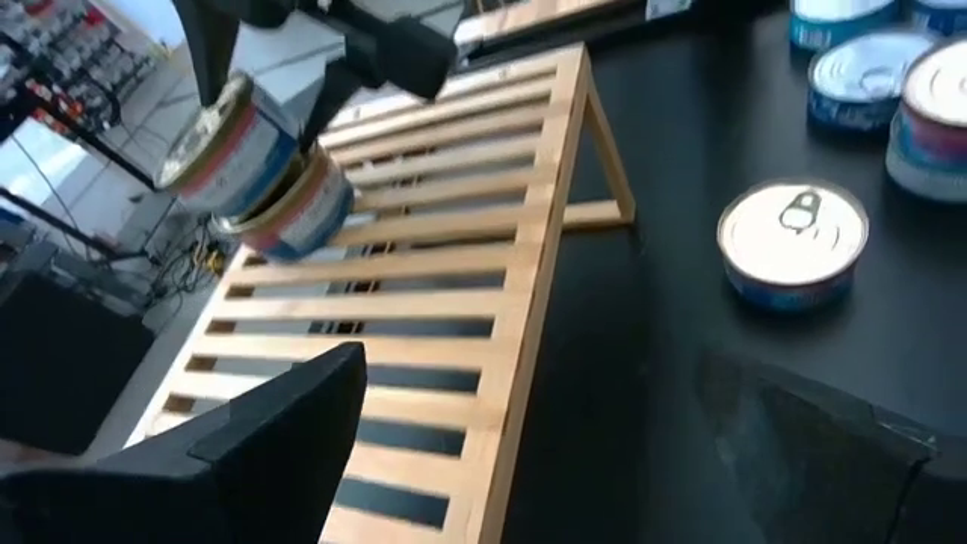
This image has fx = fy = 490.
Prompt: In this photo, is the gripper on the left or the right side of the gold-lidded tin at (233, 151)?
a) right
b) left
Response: a) right

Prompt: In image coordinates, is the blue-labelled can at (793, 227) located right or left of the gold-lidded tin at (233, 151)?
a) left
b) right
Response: b) right

